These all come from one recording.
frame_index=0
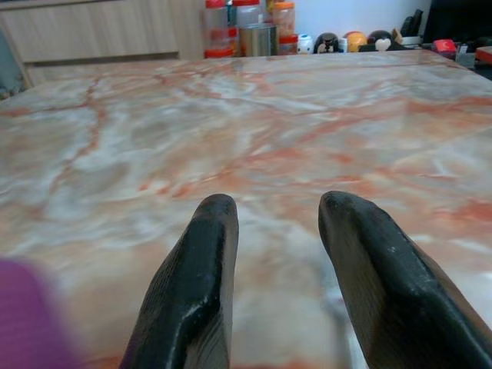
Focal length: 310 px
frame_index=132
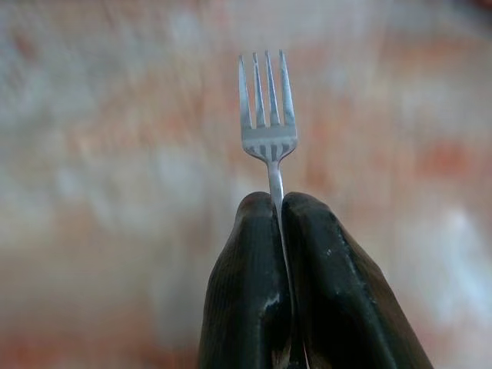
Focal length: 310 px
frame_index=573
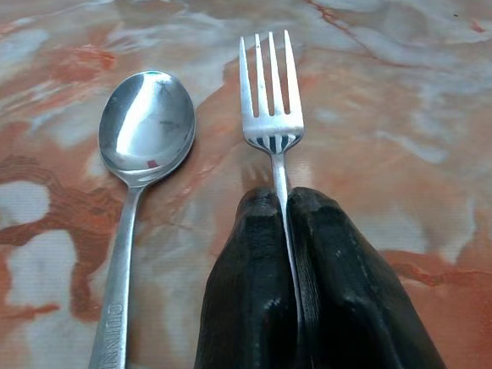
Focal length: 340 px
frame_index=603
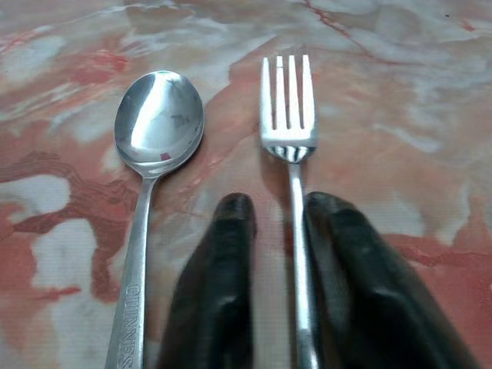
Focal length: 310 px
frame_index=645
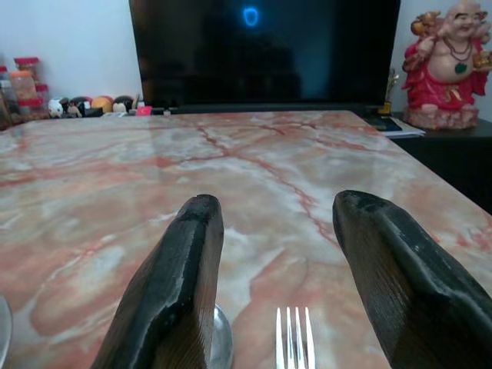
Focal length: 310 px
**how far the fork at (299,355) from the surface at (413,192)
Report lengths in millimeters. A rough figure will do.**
about 282 millimeters

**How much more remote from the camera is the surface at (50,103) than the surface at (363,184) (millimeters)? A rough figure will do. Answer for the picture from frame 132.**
about 75 millimeters

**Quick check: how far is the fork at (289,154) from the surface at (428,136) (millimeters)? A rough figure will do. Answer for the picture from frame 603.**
about 72 millimeters

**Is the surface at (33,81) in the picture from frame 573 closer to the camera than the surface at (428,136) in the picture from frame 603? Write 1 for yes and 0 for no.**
0

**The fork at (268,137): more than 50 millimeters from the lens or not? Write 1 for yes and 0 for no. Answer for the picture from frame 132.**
1

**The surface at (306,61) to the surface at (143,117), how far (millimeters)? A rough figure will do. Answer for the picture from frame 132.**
about 153 millimeters

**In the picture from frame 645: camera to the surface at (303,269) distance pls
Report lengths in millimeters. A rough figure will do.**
about 268 millimeters

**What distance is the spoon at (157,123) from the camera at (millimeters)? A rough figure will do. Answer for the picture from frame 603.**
about 135 millimeters

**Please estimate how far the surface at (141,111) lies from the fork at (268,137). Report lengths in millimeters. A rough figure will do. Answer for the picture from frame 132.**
about 151 millimeters

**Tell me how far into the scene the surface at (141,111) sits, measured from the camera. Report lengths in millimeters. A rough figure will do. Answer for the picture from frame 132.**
about 239 millimeters

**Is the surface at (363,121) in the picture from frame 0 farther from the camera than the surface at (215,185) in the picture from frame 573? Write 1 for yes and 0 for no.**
1

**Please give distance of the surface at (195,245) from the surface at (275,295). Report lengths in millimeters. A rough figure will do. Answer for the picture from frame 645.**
about 192 millimeters

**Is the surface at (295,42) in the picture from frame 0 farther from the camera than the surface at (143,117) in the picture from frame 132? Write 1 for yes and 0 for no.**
1

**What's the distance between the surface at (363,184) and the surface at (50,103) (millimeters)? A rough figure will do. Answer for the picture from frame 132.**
about 244 millimeters

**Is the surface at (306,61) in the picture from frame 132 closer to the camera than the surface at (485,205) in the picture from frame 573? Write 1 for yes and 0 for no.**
0

